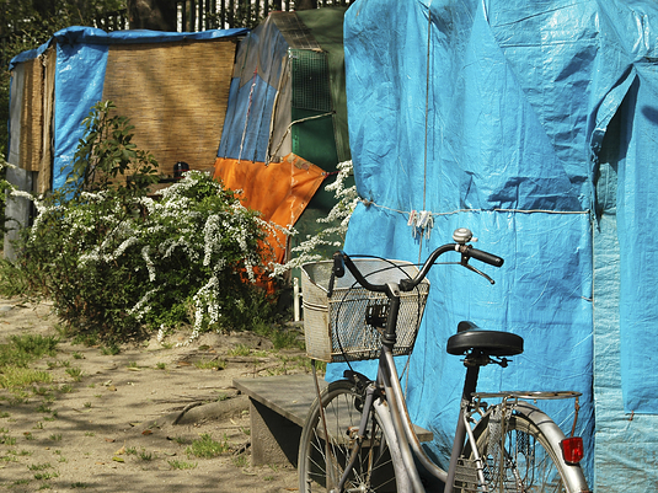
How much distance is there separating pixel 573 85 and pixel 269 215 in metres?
5.34

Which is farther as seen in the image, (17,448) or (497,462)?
(17,448)

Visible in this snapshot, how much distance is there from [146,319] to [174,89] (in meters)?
4.19

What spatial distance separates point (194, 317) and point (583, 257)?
4.63 meters

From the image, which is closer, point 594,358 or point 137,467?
point 594,358

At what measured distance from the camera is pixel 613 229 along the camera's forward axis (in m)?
3.87

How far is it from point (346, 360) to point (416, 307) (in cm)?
36

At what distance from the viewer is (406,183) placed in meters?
4.82

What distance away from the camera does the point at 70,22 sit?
15073mm

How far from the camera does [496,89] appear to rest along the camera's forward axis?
387cm

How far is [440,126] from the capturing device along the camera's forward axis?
433 cm

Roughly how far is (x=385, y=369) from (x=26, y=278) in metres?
7.16

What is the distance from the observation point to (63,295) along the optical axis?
7715 mm

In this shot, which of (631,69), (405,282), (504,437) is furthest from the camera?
(631,69)

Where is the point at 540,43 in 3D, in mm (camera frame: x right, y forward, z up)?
(985, 3793, 945)

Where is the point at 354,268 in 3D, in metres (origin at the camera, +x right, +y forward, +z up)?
(0.10, 3.10, -0.08)

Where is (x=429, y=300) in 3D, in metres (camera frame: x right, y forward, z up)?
(0.55, 4.41, -0.29)

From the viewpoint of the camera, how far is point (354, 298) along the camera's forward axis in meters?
3.20

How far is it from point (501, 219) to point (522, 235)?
0.41ft

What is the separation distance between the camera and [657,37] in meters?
3.76

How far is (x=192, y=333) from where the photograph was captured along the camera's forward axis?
24.6ft

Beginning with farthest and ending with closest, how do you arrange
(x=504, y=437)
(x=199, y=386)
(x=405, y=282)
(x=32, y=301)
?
(x=32, y=301) > (x=199, y=386) > (x=405, y=282) > (x=504, y=437)

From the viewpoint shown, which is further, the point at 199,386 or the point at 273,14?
the point at 273,14
